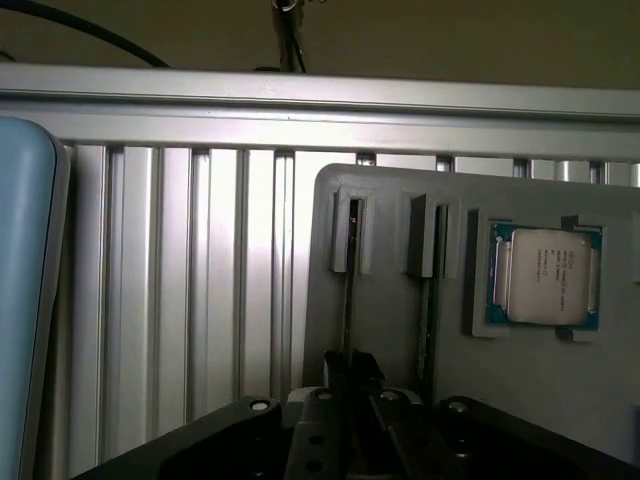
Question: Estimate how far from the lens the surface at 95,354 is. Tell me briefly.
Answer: 7.2 inches.

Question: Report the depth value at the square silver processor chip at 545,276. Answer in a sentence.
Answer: It's 6.8 inches away.

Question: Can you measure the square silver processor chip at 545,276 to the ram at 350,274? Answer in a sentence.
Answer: The distance is about 3.4 inches.

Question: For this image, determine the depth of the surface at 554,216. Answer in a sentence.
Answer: That's 7.4 inches.

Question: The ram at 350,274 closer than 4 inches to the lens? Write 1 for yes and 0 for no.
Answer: 0

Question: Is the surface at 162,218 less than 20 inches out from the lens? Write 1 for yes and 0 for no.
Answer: 1

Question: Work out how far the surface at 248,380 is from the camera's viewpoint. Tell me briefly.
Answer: Approximately 7.4 inches.

